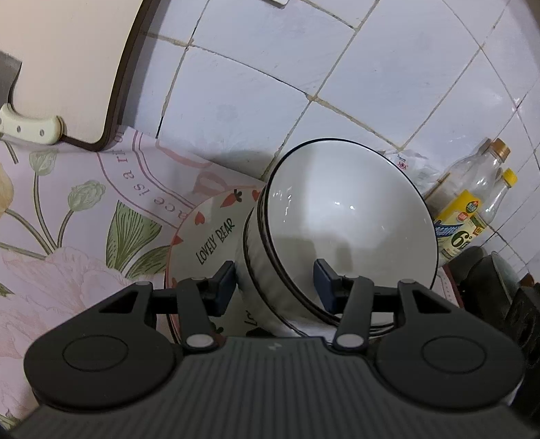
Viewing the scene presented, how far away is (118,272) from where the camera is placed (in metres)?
0.171

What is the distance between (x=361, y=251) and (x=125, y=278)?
18.0 cm

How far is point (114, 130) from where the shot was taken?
24.0cm

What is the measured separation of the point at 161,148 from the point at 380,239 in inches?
9.95

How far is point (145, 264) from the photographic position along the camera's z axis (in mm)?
188

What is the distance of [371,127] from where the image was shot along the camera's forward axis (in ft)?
0.959

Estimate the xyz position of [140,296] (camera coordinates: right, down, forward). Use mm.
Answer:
(-47, 28, 81)

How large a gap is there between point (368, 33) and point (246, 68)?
13.9 centimetres

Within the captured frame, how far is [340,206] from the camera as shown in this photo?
0.177 meters

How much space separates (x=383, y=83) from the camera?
0.810 ft

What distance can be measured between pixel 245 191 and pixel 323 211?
8.0 centimetres

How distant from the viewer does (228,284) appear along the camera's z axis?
0.127 meters

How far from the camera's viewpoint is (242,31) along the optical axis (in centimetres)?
20.6

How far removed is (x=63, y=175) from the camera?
186 millimetres

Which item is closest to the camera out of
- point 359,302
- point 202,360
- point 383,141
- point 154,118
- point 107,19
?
point 202,360

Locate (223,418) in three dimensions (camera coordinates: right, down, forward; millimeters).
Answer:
(-9, 39, 38)

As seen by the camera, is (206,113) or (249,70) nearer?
(249,70)

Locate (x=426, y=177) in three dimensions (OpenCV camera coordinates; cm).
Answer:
(22.8, -5.9, 31.9)

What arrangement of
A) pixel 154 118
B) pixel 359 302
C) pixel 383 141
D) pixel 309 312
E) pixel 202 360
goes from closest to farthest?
pixel 202 360
pixel 359 302
pixel 309 312
pixel 154 118
pixel 383 141

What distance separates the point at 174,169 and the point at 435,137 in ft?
1.148

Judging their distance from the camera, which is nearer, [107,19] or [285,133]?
[107,19]

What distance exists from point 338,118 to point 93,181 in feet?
0.917
